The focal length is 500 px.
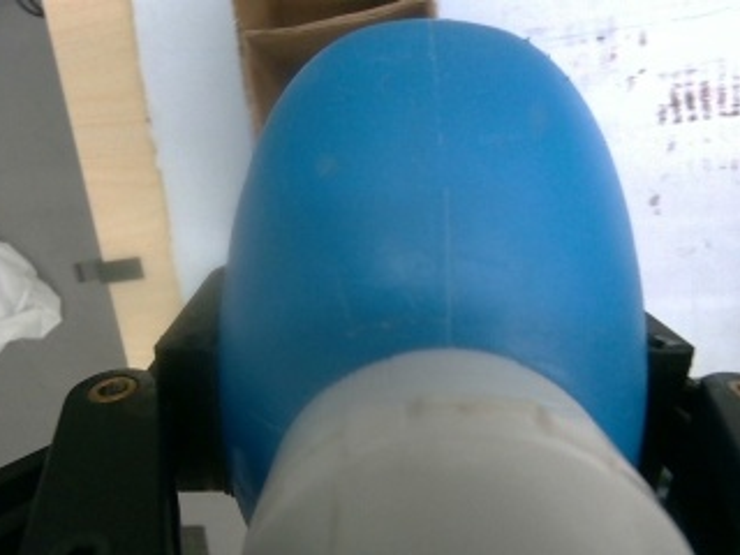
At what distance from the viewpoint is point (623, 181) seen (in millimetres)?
419

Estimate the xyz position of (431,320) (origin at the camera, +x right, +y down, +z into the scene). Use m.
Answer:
(0.008, 0.006, 0.066)

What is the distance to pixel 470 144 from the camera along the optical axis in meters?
0.07

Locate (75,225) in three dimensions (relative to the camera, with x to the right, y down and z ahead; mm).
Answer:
(-687, -121, 1134)

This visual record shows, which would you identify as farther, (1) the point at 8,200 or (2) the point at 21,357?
(2) the point at 21,357

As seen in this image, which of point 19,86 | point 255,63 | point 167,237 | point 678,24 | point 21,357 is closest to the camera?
point 255,63

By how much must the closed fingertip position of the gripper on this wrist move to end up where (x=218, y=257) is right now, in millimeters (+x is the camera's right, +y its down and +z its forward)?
(-142, -25, 337)

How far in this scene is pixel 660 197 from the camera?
16.61 inches

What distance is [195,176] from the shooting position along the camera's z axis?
0.43 metres

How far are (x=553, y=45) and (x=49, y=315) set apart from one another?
4.067 feet

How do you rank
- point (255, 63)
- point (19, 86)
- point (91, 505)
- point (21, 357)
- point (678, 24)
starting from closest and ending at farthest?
point (91, 505)
point (255, 63)
point (678, 24)
point (19, 86)
point (21, 357)

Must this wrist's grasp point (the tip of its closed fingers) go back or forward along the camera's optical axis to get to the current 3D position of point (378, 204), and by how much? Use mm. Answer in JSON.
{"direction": "back", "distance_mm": 45}

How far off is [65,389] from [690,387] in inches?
56.34

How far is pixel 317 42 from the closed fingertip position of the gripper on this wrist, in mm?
201

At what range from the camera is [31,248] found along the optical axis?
3.774 ft

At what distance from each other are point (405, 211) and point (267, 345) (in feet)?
0.09

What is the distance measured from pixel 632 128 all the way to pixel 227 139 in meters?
0.33

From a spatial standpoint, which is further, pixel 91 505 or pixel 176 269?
pixel 176 269

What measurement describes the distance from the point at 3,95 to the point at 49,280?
0.43 metres

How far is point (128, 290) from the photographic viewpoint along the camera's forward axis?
0.48m

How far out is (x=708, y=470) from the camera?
2.66 inches

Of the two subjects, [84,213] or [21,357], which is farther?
[21,357]

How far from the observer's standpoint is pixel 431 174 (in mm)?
70

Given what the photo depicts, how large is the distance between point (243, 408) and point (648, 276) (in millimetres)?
447

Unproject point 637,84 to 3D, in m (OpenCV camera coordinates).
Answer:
(0.209, -0.152, 0.402)

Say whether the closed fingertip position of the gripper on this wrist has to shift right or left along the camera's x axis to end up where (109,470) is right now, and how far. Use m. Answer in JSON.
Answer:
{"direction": "left", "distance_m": 0.034}

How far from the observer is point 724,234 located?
0.43 metres
